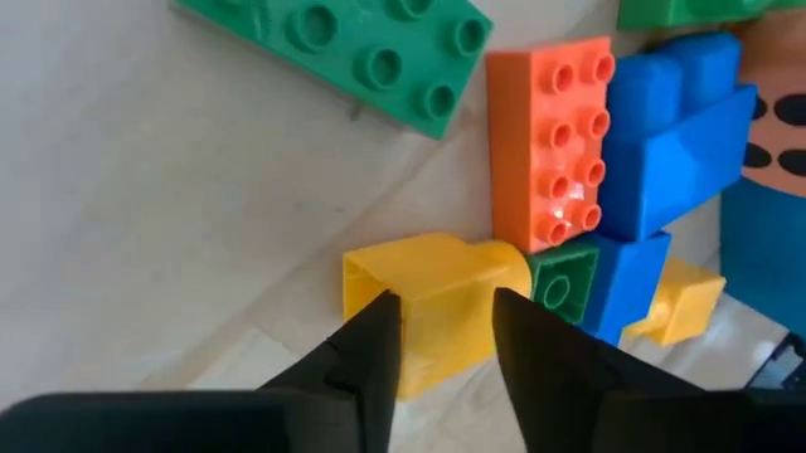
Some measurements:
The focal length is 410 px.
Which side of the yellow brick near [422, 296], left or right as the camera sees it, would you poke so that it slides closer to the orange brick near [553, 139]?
left
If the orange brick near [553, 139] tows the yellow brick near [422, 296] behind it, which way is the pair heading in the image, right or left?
right
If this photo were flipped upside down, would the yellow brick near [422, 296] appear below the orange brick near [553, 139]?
no
